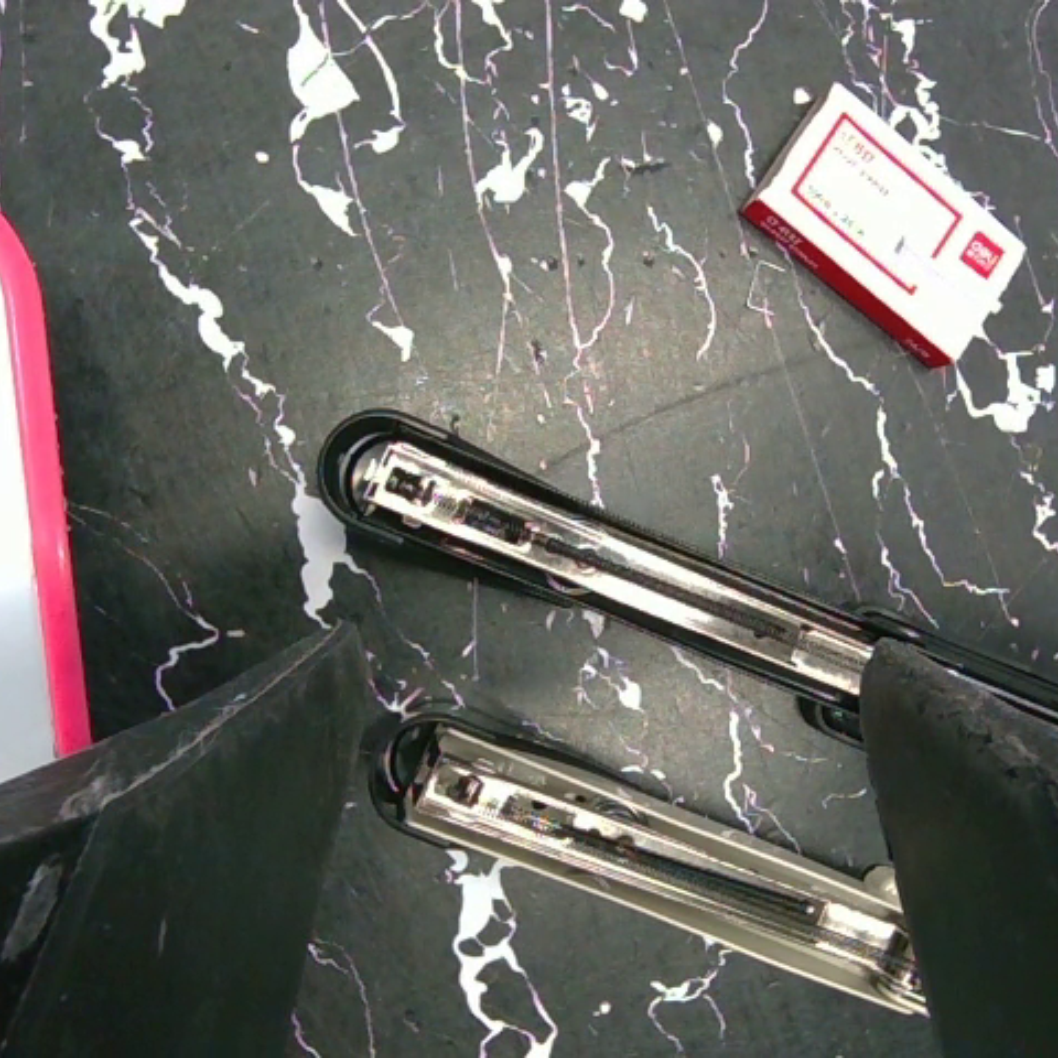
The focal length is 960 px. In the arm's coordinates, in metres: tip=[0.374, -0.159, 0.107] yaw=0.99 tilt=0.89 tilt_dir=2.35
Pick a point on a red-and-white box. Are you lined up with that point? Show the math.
Red-and-white box: pixel (854, 203)
Spot straight below the gripper: (517, 605)
Gap right in the picture ≈ 0.083 m
Gap up in the picture ≈ 0.103 m
Picture right, in the arm's axes = (cos(yaw), sin(yaw)) = (cos(0.99), sin(0.99)) = (0.549, 0.836)
Picture up, in the arm's axes = (-sin(yaw), cos(yaw)) = (-0.836, 0.549)
Move = gap right × picture right + gap up × picture up = 0.083 × (0.549, 0.836) + 0.103 × (-0.836, 0.549) = (-0.041, 0.126) m
Goal = tip + move = (0.374, -0.159) + (-0.041, 0.126) = (0.333, -0.033) m
Distance to move = √((-0.041)² + 0.126²) = 0.133 m
Lined up (within 0.02 m)? 0.133 ≥ 0.02, so no
